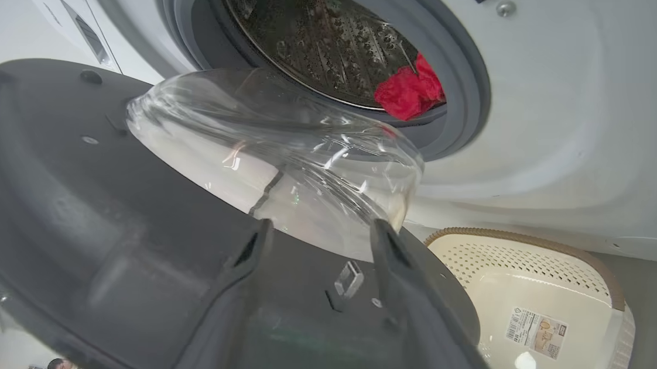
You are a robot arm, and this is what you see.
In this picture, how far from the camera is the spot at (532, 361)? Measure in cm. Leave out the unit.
44.4

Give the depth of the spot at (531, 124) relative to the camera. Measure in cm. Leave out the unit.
25.0

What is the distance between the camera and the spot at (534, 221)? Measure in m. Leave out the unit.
0.402

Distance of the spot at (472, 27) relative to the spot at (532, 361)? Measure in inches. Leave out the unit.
20.3

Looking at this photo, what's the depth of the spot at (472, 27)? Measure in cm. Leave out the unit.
19.0

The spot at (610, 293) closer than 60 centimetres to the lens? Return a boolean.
true

